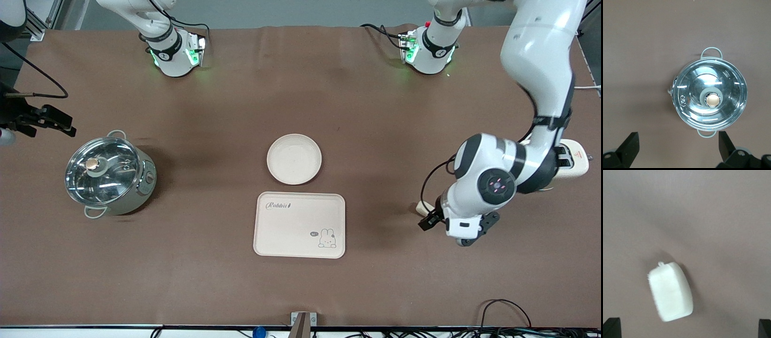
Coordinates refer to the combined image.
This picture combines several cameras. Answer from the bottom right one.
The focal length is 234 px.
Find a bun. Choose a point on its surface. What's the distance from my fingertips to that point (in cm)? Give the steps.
Where the fingertips would meet: pixel (689, 332), depth ≈ 16.4 cm
Bun: pixel (670, 292), depth ≈ 26.0 cm
Forward = object depth − fingertip depth = 26.0 − 16.4 = 9.6 cm
Right of the fingertips ≈ -2.7 cm
Down from the fingertips ≈ -0.8 cm
Straight-line distance = √(forward² + right² + down²) = √(9.6² + (-2.7)² + (-0.8)²) = 10.0 cm
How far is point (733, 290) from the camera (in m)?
0.295
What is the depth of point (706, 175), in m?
0.275
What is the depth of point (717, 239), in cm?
28.6
